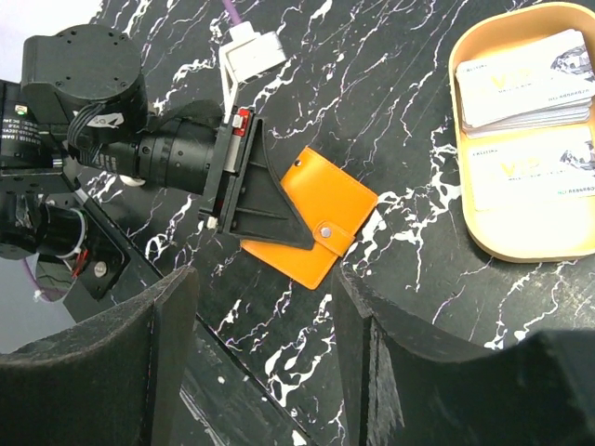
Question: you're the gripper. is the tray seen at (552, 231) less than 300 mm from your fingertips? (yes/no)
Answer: yes

